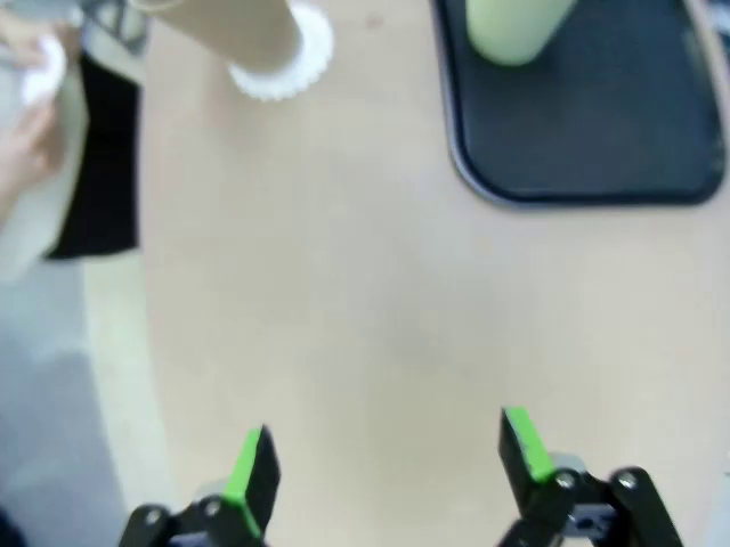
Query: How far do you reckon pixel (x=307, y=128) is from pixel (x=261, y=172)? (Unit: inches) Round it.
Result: approximately 2 inches
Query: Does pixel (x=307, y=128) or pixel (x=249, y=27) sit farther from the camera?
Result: pixel (x=307, y=128)
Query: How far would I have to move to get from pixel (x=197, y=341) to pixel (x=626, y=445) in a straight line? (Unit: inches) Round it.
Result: approximately 16 inches
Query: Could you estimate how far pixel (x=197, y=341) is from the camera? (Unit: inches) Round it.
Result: approximately 14 inches
